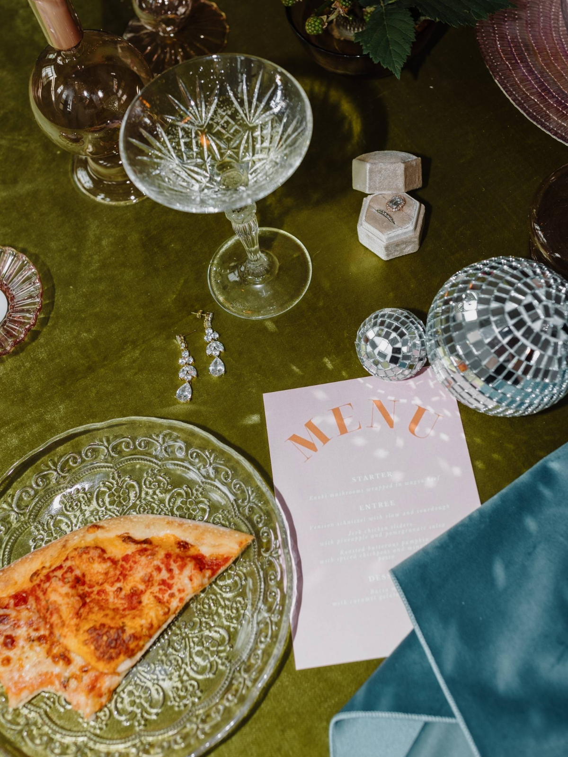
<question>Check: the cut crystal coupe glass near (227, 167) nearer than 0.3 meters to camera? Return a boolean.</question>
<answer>false</answer>
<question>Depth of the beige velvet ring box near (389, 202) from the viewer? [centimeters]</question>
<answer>approximately 51 centimeters</answer>
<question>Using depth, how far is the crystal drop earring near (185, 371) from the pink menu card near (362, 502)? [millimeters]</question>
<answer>approximately 138 millimeters</answer>
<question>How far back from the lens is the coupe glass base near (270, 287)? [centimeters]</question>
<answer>approximately 54 centimeters</answer>
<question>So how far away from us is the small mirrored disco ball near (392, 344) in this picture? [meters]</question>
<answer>approximately 0.48 meters</answer>
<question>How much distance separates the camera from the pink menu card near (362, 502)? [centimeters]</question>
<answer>approximately 49 centimeters</answer>
